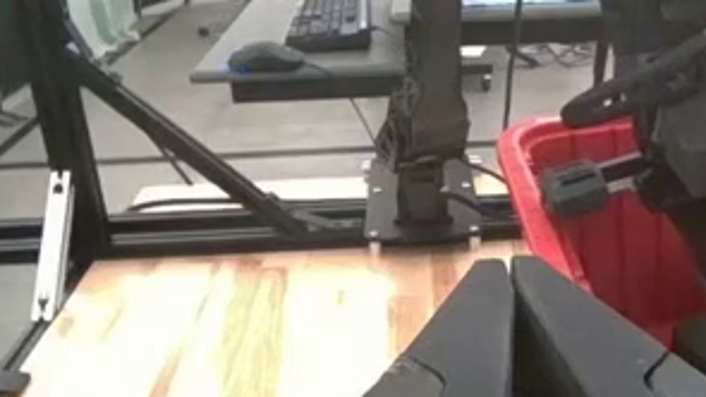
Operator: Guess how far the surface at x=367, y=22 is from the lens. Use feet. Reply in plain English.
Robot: Estimated at 4.6 feet.
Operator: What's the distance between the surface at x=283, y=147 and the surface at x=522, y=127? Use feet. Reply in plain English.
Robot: Around 9.1 feet.
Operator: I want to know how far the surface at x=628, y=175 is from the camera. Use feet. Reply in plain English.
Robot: About 1.5 feet.
